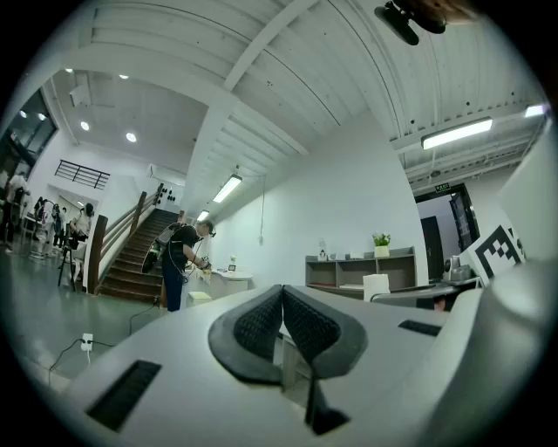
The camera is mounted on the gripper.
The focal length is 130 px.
> i need the depth for the spot at (x=242, y=281)
I need it in centimetres.
It's roughly 156 centimeters from the lens.
> What's the camera depth reading for the spot at (x=342, y=202)? I need it in centimetres.
It's roughly 113 centimeters from the lens.
> Can you tell how far the spot at (x=341, y=310) is from the camera? I need it in centimetres.
About 6 centimeters.
